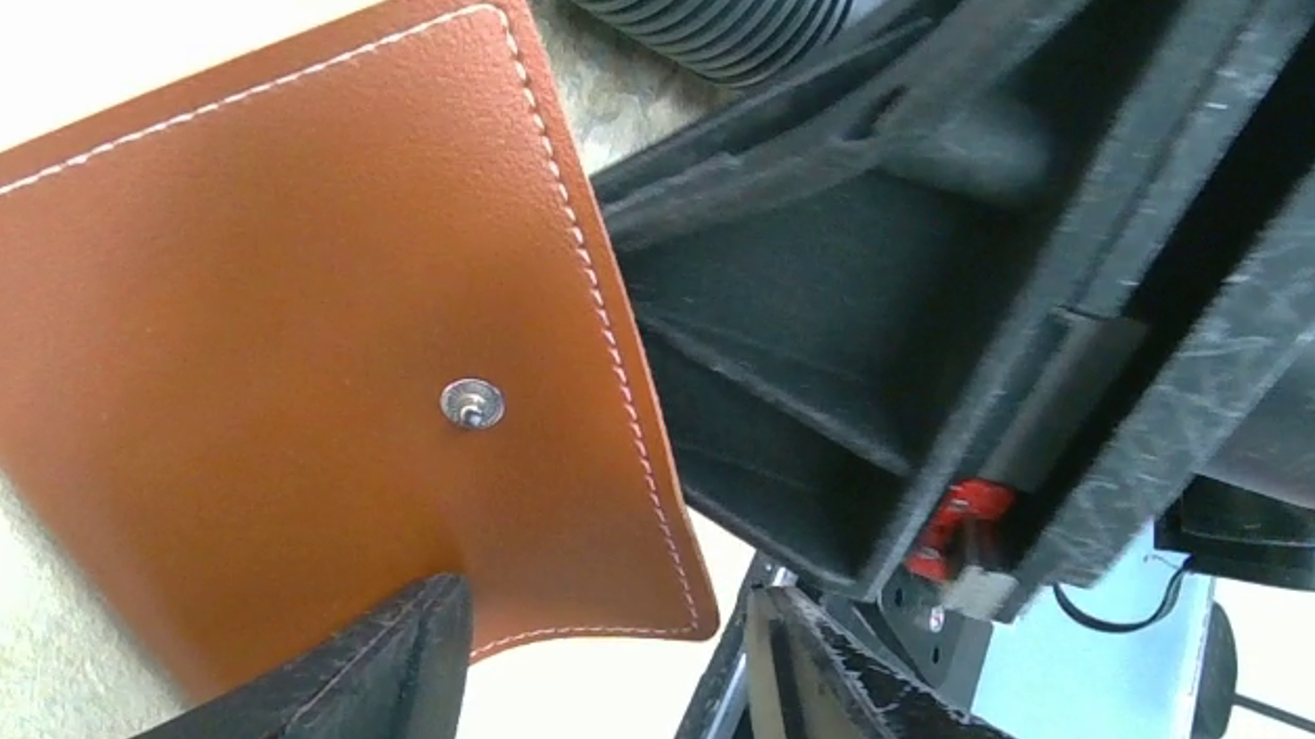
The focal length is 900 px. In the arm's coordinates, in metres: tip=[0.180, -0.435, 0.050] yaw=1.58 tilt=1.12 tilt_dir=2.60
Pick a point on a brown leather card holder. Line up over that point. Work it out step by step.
Brown leather card holder: pixel (197, 289)
Going straight down, the gripper lands at: (604, 601)
Error right in the picture ~ -0.064 m
Error up in the picture ~ 0.043 m
Picture right, in the arm's axes = (cos(yaw), sin(yaw)) = (cos(1.58), sin(1.58)) = (-0.009, 1.000)
Picture up, in the arm's axes = (-sin(yaw), cos(yaw)) = (-1.000, -0.009)
Move = error right * picture right + error up * picture up = -0.064 * (-0.009, 1.000) + 0.043 * (-1.000, -0.009) = (-0.042, -0.064) m
Goal = tip + move = (0.180, -0.435) + (-0.042, -0.064) = (0.138, -0.499) m
Distance to move = sqrt((-0.042)**2 + (-0.064)**2) = 0.077 m
Lined up already (within 0.02 m)? 0.077 >= 0.02, so no
